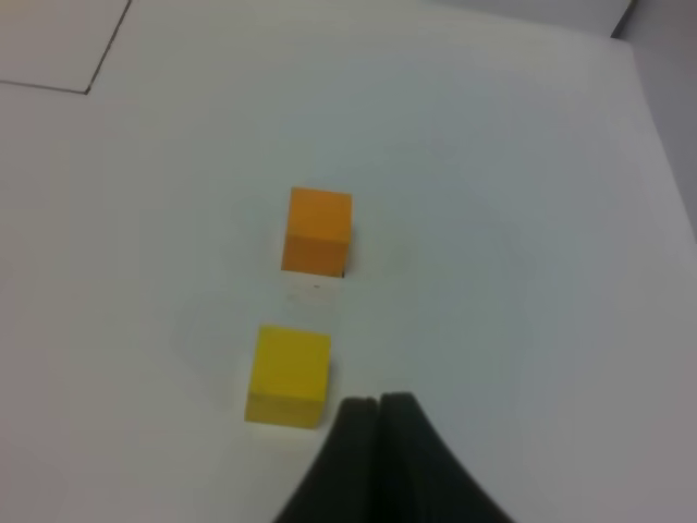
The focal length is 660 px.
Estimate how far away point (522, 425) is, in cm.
40.8
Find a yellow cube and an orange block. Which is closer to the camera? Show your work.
Yellow cube: at (289, 380), depth: about 35.6 cm
Orange block: at (318, 233), depth: about 41.6 cm
Compare the depths: 35.6 < 41.6
Answer: yellow cube
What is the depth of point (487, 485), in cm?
38.0
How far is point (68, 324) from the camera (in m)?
0.39
